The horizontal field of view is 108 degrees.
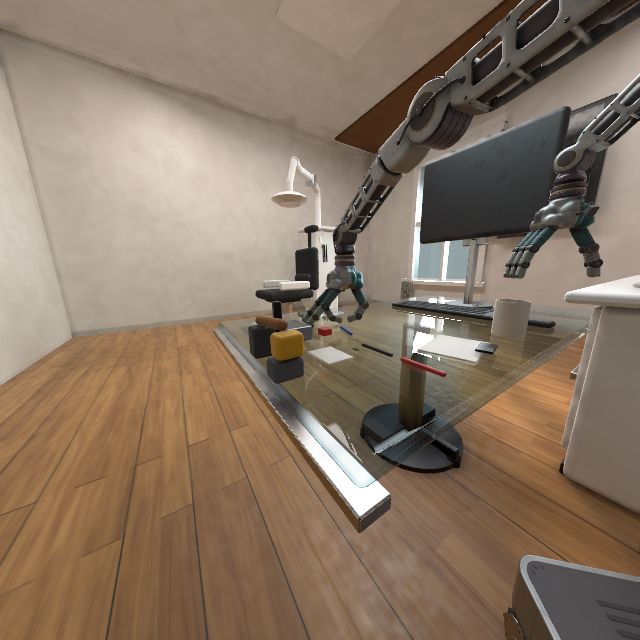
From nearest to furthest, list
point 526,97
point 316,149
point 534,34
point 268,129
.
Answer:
point 534,34 → point 526,97 → point 268,129 → point 316,149

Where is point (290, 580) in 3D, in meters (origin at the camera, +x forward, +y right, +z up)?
(0.766, -0.098, -0.867)

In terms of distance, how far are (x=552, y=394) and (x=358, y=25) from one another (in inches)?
187.23

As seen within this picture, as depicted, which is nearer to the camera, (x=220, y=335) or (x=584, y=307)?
(x=220, y=335)

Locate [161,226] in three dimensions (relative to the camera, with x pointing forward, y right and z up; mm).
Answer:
(4158, -2867, 1691)

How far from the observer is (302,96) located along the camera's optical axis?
13.761 ft

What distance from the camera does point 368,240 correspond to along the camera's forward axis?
6844 millimetres

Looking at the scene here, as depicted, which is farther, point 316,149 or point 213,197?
point 316,149

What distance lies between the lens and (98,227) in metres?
3.73

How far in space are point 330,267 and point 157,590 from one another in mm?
4617

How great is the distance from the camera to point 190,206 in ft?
14.24

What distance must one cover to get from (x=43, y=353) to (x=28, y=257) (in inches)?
48.44

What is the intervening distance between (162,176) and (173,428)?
448.9 cm

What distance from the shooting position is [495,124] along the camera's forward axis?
12.847ft

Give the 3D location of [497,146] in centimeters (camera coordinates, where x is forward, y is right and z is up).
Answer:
(125.3, 96.7, 94.6)

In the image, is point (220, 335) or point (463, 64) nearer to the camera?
point (463, 64)

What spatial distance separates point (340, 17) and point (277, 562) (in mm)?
5104

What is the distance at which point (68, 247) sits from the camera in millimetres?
3584

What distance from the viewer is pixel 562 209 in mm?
744

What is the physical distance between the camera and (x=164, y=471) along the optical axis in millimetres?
1195

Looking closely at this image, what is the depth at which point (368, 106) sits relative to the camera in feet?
14.72

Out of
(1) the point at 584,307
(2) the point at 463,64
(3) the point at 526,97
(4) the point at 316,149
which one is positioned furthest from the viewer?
(4) the point at 316,149

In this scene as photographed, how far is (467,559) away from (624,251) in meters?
4.52
